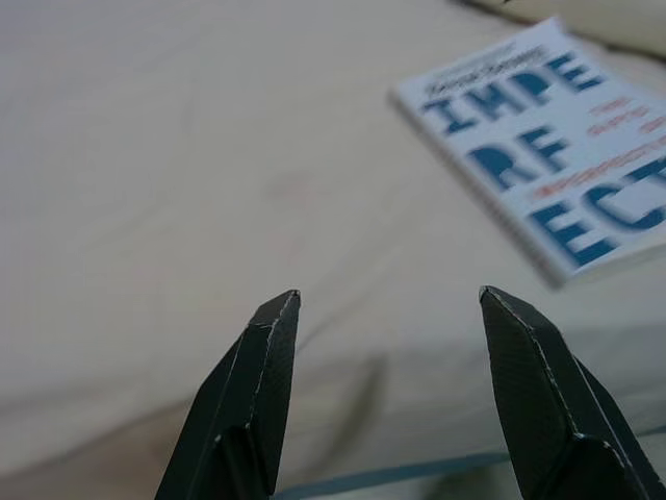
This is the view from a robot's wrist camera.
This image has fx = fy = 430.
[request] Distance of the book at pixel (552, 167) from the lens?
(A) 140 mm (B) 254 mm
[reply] (B)
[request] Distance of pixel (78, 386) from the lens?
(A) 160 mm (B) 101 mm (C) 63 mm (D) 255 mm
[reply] (A)
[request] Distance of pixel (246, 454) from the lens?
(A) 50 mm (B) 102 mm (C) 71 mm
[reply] (C)
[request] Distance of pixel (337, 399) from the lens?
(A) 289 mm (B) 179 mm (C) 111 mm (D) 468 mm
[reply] (B)
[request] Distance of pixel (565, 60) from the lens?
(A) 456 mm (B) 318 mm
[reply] (B)
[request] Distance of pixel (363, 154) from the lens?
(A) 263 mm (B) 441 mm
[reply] (A)
